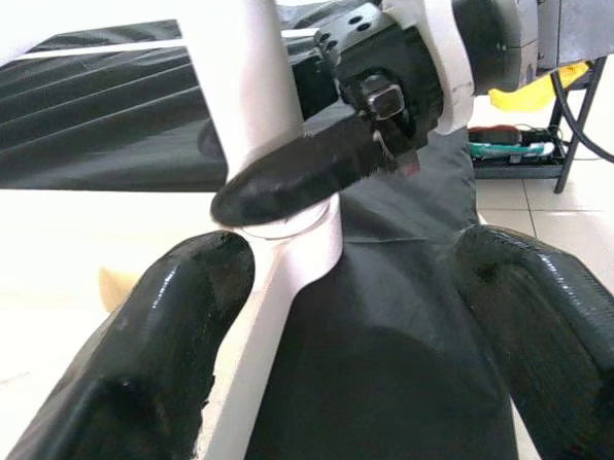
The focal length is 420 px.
Q1. From the camera's viewpoint, is the point at column 295, row 258 closer in than the point at column 380, row 116?
A1. No

Q2. So how far away from us is the point at column 278, row 25 in this picture, in cm? A rough figure will do. Don't use digits.
A2. Eighteen centimetres

Q3. What's the distance to the point at column 66, row 389 from the camera position, in cm? A rough figure will do. Don't use digits.
A3. Six centimetres

Q4. From the camera, how far is the point at column 222, row 304, in cm? A rough figure will do. Don't use digits.
A4. Eight centimetres

Q5. So which is further, the point at column 526, row 283 or the point at column 329, row 329?
A5. The point at column 329, row 329

Q6. Measure the straight-line distance from the point at column 329, row 329 to the point at column 222, row 304. (Unit: cm) A rough figure will do. Don't use digits.
A6. Twenty-two centimetres

